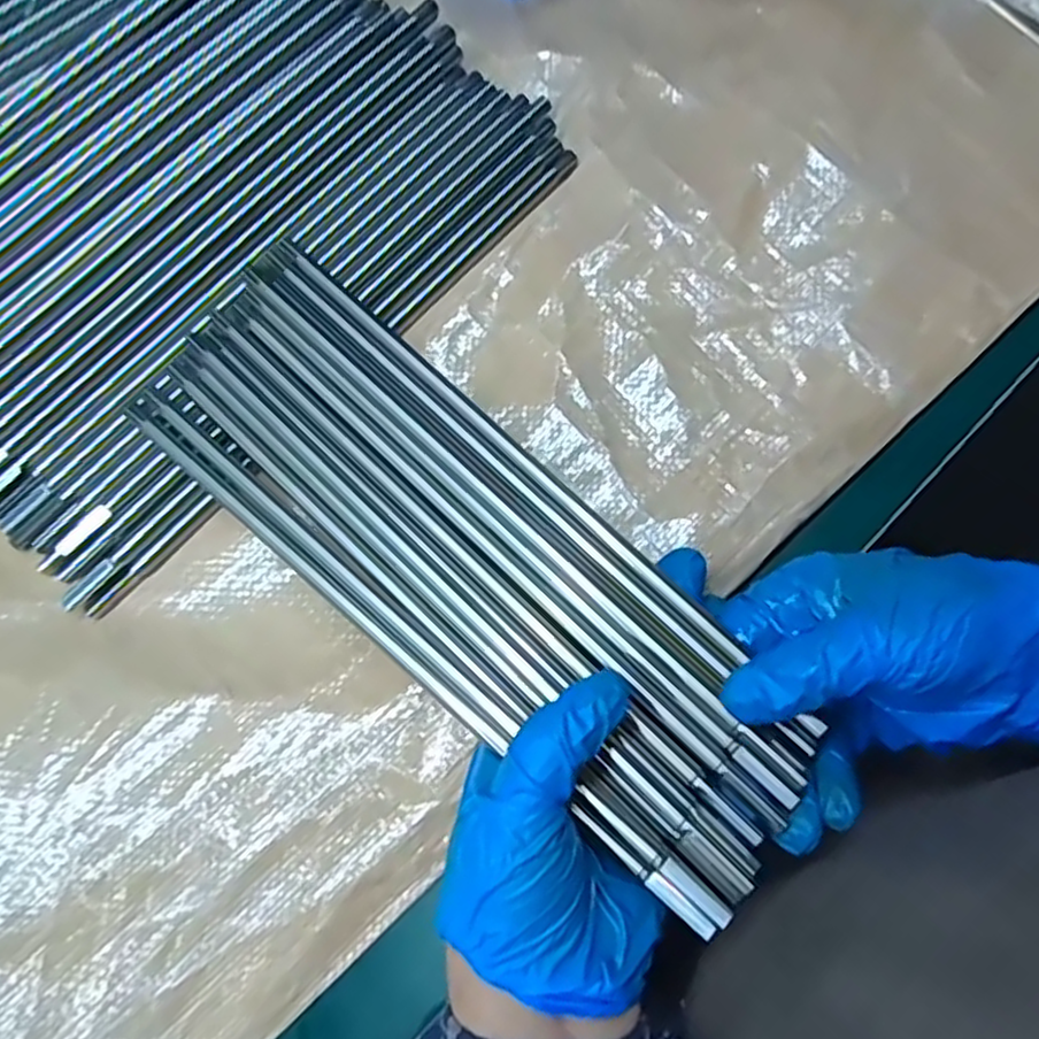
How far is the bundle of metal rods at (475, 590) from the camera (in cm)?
28.0
